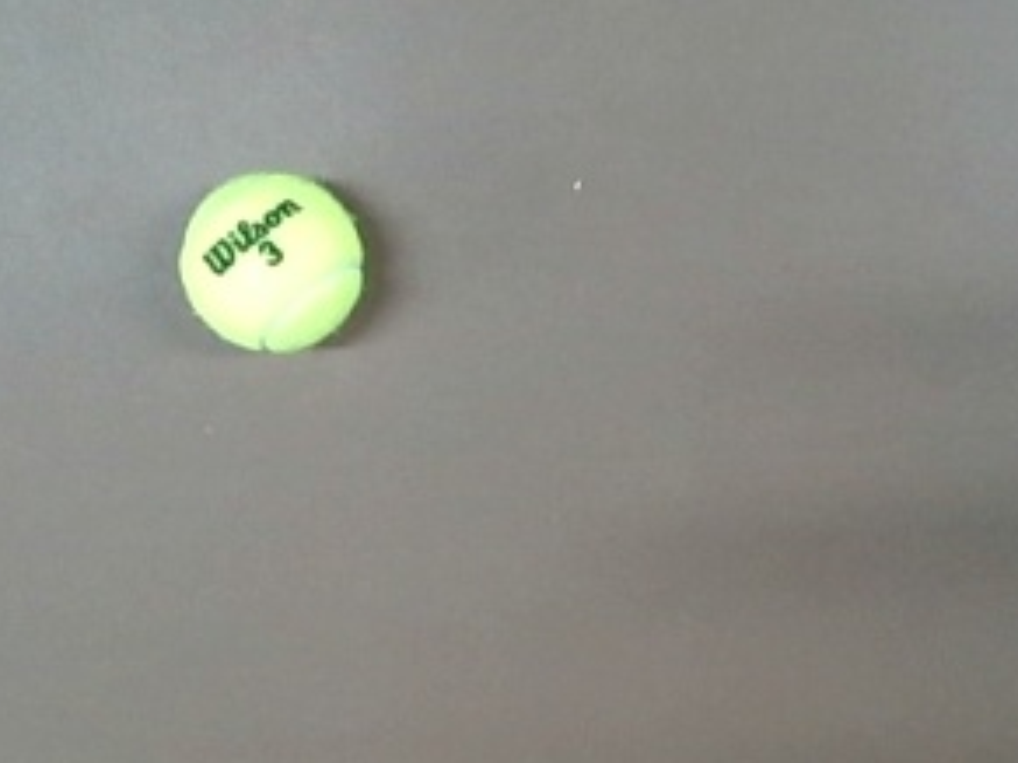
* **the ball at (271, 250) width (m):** 0.067
